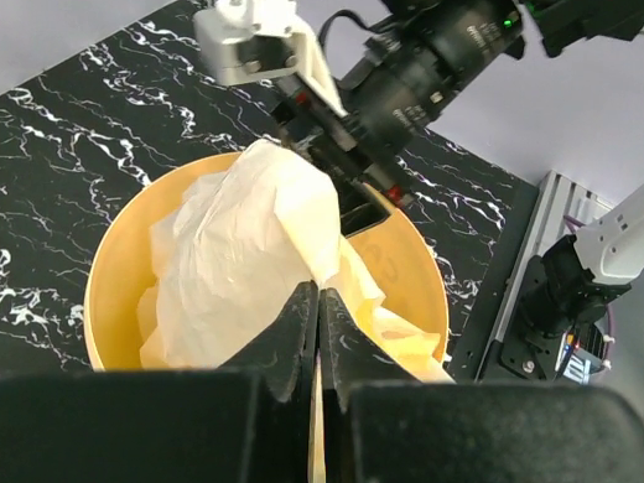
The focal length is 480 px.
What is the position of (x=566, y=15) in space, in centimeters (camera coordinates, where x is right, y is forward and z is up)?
(11.9, 22.9, 11.0)

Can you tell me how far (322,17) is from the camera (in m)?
0.854

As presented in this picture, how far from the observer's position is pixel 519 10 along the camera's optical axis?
0.851 feet

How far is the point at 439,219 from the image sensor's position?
2.358 feet

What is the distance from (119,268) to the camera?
1.051 feet

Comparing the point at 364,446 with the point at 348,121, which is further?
the point at 348,121

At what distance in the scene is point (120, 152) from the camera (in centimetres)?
65.6

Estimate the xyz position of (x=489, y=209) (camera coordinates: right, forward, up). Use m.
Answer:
(0.264, 0.756, 0.050)

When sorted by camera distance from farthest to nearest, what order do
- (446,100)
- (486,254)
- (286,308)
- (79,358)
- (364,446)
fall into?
(486,254) > (79,358) > (446,100) > (286,308) > (364,446)

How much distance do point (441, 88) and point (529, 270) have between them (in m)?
0.494

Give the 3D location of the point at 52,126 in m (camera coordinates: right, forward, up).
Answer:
(-0.367, 0.654, 0.156)

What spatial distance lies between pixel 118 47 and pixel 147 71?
0.072 metres

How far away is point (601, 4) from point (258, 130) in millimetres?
566

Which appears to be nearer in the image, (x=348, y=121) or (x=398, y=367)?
(x=398, y=367)

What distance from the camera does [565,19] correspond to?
23.1 cm

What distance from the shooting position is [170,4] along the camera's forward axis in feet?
2.854

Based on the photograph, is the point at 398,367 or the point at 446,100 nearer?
the point at 398,367

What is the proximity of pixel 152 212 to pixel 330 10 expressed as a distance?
25.19 inches

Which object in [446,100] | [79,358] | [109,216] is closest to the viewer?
[446,100]

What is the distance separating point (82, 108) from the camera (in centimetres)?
68.5

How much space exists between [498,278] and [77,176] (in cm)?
58.6

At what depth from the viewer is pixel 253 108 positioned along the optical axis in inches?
30.11

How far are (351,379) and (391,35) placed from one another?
0.235 meters
